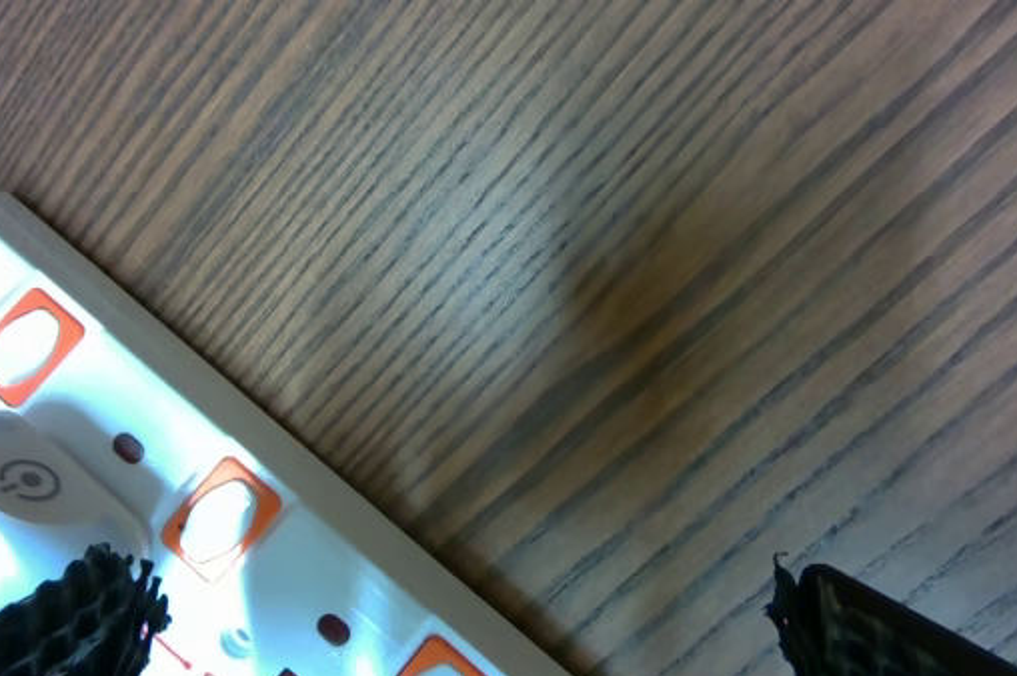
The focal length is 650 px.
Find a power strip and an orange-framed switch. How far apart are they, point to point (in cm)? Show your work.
Power strip: pixel (331, 631), depth ~ 12.6 cm
Orange-framed switch: pixel (229, 473), depth ~ 13.0 cm
Gap across the image ~ 3.7 cm
Depth gap = 13.0 - 12.6 = 0.4 cm
Total distance = sqrt(gap across the image**2 + depth gap**2) = sqrt(3.7**2 + 0.4**2) = 3.7 cm
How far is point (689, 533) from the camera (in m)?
0.134
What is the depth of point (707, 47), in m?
0.121
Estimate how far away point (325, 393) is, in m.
0.145
